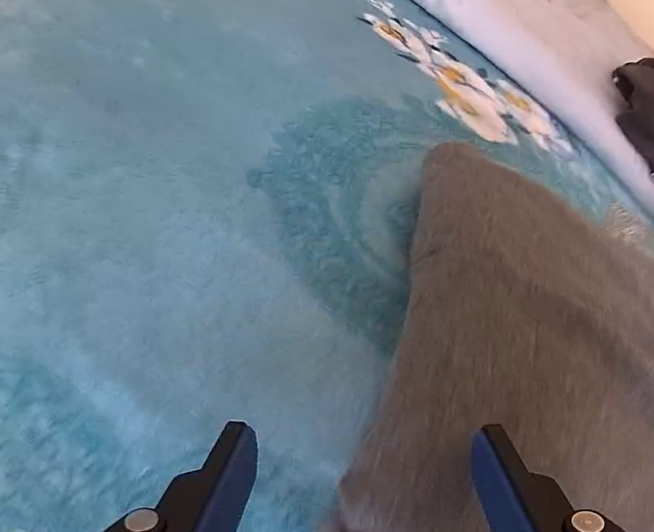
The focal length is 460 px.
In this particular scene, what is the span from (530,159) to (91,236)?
31.7 cm

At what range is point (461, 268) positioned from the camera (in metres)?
0.17

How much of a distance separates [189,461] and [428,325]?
0.09m

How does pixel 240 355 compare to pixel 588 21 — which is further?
pixel 588 21

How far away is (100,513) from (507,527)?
11.9 cm

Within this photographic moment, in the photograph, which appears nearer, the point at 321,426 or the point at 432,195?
the point at 321,426

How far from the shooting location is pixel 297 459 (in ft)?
0.49

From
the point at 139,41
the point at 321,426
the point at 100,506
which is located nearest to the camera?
the point at 100,506

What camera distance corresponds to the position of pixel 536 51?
15.48 inches

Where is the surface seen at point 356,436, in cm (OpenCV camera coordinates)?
(1.1, 6.4, 16.4)

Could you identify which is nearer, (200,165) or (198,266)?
(198,266)

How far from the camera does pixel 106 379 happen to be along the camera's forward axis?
0.14m

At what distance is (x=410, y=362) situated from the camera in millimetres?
147

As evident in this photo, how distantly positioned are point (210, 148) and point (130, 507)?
0.516 feet

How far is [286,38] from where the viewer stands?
0.944 ft

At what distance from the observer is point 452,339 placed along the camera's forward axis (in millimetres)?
153

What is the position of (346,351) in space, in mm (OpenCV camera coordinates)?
(8, 34, 181)

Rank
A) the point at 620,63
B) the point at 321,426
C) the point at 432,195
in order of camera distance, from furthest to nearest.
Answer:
the point at 620,63 > the point at 432,195 > the point at 321,426

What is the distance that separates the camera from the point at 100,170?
17.8 centimetres

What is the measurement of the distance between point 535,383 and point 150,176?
0.17 metres

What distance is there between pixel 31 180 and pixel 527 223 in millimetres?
217

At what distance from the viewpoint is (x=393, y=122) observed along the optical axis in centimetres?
28.2

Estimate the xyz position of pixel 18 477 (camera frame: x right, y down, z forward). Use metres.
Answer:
(-0.101, 0.064, 0.111)
